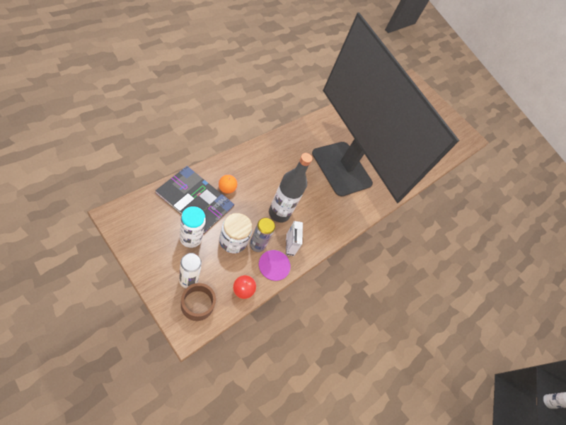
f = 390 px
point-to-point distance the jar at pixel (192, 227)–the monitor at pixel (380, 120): 65cm
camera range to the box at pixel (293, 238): 115cm
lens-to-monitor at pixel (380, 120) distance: 120cm
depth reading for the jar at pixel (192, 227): 104cm
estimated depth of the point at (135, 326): 164cm
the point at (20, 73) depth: 213cm
